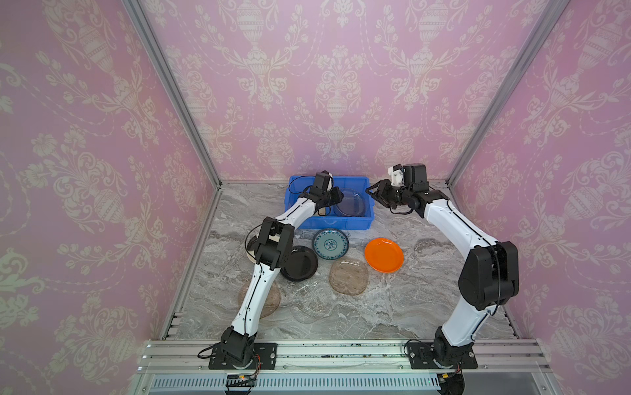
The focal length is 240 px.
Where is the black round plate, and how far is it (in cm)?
(295, 263), 93.7 cm
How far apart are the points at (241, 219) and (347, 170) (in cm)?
55.7
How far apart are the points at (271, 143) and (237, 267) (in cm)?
54.9
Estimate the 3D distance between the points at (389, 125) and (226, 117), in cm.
67.4
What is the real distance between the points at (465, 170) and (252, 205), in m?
1.03
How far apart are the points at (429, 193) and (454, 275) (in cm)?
44.3
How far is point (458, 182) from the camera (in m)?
1.23
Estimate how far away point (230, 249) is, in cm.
99.7
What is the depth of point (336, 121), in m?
1.01
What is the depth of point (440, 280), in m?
0.91
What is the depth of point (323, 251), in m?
0.98
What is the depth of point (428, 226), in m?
1.07
